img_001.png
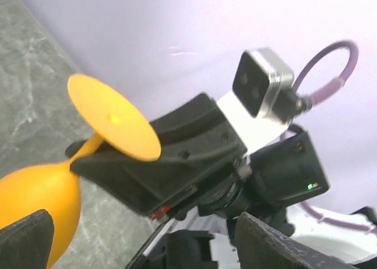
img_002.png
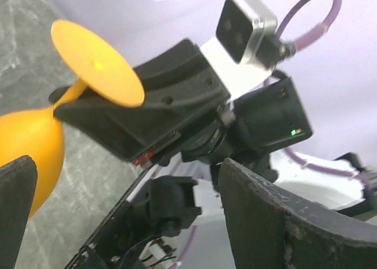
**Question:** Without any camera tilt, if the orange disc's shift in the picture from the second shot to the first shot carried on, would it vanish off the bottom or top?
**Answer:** bottom

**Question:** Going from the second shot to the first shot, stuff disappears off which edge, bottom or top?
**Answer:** bottom

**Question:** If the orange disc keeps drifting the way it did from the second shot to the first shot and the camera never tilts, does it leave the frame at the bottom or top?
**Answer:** bottom

